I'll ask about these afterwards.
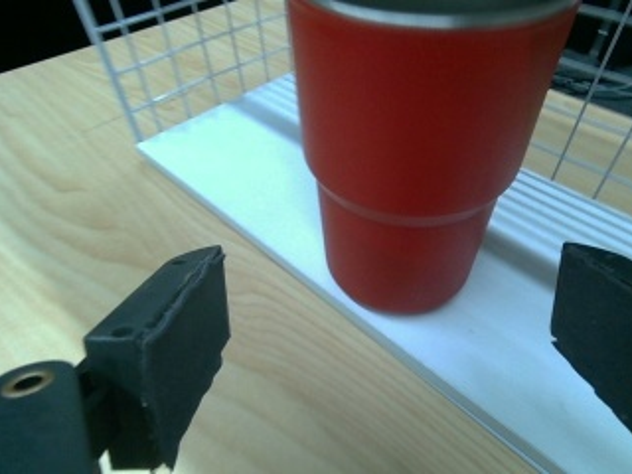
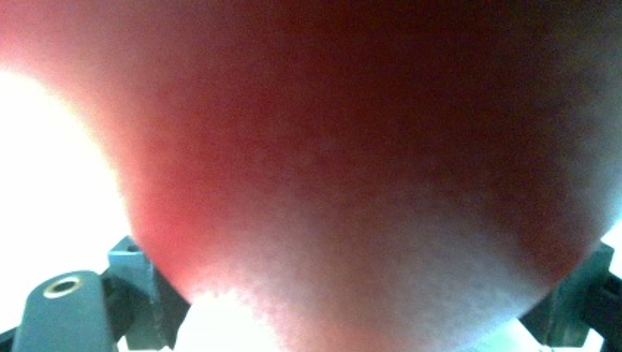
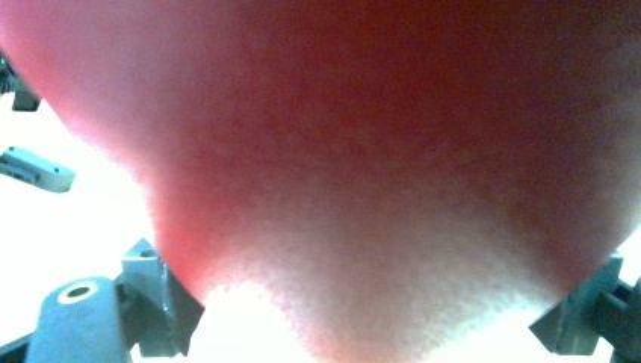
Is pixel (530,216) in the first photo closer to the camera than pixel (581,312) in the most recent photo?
No
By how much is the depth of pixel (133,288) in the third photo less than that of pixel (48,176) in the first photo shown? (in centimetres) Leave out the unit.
23.9
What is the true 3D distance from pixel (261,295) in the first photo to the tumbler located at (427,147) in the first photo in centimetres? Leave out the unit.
13.7
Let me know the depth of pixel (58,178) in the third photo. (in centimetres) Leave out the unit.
22.5
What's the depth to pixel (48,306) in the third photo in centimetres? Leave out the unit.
6.1
